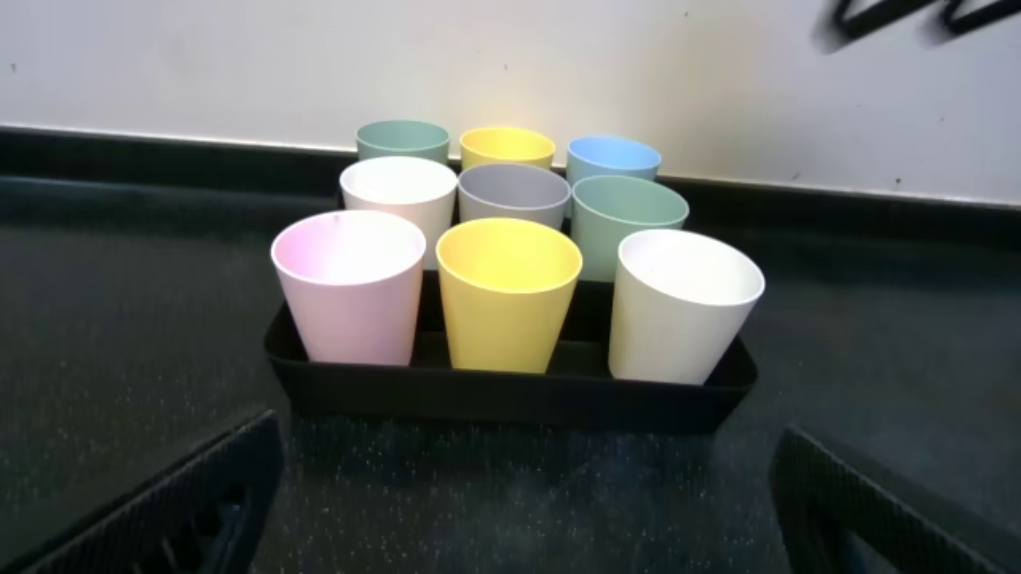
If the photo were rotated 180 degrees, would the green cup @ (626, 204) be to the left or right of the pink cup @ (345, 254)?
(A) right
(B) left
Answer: B
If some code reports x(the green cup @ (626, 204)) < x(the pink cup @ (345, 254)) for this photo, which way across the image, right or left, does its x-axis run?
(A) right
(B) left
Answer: B
